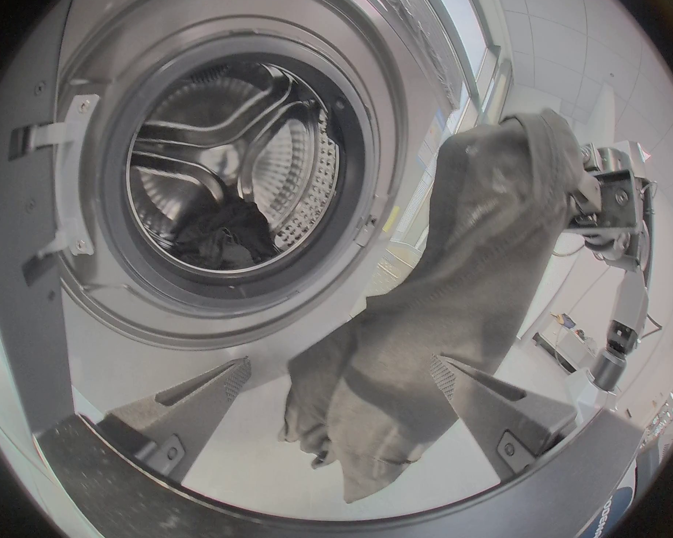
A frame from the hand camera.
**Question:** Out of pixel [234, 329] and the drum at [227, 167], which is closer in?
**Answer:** Pixel [234, 329] is nearer.

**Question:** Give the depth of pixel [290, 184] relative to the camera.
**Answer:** Close to 49.7 centimeters.

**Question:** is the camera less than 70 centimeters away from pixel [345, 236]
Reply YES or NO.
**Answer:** YES.

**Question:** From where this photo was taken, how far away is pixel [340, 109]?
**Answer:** Somewhere near 18.6 centimeters.

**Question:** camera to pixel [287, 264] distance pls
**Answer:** Maybe 33.0 centimeters.

